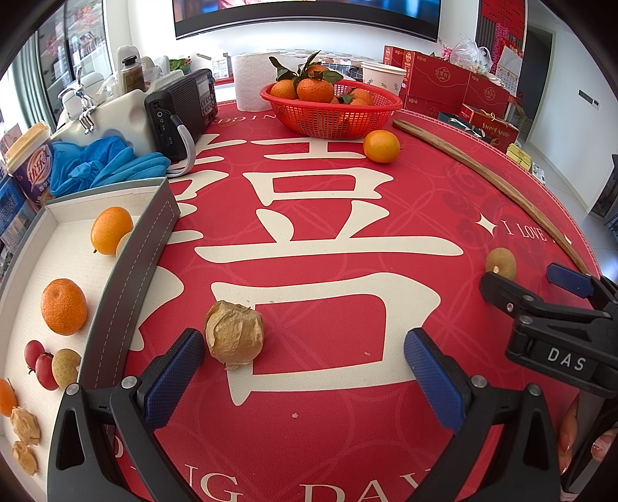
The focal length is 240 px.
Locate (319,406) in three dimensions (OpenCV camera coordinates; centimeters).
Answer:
(0.7, 6.5, 9.4)

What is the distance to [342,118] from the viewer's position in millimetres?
200

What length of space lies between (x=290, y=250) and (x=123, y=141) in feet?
0.756

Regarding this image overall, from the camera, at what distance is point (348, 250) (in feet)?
0.480

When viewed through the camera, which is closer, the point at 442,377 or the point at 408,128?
the point at 442,377

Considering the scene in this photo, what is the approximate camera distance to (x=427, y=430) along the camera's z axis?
0.082 meters

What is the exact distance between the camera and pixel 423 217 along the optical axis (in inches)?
6.54

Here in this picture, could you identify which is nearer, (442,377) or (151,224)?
(442,377)

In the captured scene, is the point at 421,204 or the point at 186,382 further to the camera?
the point at 421,204

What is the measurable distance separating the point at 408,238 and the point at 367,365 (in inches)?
3.63

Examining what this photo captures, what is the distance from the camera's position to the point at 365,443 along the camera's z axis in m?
0.082

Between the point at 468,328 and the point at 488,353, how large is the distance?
0.022 metres

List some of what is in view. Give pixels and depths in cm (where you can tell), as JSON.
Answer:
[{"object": "orange kumquat-like fruit", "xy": [111, 230], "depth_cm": 12.4}, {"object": "red table", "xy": [348, 416], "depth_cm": 9.1}, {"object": "mandarin", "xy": [64, 307]}]

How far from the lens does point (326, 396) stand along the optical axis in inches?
3.81

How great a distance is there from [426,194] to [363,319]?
0.445 ft

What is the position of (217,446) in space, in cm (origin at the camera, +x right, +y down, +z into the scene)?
(-4.0, 8.5, 8.0)

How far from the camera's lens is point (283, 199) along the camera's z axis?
0.575 ft

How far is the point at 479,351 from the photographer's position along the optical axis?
10.4 cm
